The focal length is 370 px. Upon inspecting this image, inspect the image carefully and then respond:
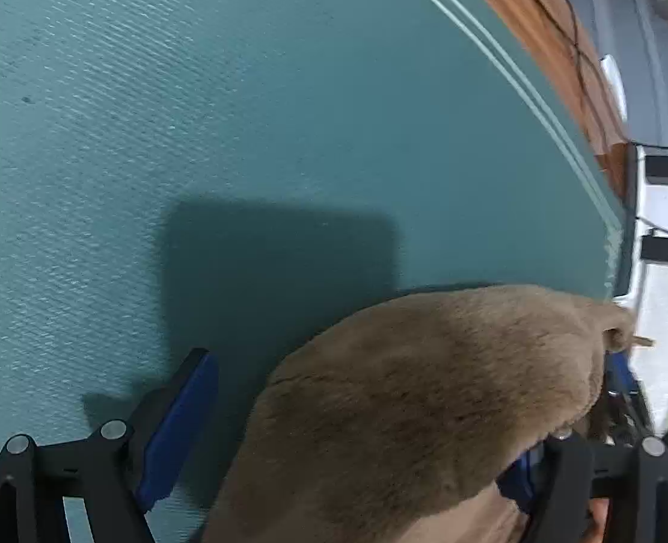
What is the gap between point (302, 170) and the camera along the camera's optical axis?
135 millimetres

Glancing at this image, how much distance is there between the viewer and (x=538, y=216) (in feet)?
0.799

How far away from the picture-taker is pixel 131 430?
71 mm

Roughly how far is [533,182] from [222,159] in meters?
0.219

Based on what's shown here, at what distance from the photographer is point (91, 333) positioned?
0.100m

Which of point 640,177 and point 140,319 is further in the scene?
point 640,177

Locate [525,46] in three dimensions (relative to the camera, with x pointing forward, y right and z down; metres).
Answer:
(0.223, 0.151, -0.175)

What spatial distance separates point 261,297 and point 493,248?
0.149 metres

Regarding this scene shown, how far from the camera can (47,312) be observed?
0.091 meters

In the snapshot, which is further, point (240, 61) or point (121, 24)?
point (240, 61)

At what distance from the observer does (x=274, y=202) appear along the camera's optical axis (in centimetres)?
13.1

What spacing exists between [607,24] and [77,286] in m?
1.850

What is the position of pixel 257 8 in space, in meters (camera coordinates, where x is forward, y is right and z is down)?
(0.113, -0.029, -0.099)

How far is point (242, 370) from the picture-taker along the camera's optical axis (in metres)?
0.133

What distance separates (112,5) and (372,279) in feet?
0.498

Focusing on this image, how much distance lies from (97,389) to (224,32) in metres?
0.132

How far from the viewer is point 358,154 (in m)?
0.148

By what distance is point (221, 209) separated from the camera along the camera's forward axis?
12.0 centimetres

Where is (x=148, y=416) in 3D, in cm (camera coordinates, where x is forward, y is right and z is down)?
(7.8, -4.5, 3.6)

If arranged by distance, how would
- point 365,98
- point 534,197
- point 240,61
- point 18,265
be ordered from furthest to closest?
point 534,197 → point 365,98 → point 240,61 → point 18,265

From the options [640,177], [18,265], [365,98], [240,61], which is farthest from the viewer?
[640,177]

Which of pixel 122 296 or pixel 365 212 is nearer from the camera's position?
pixel 122 296
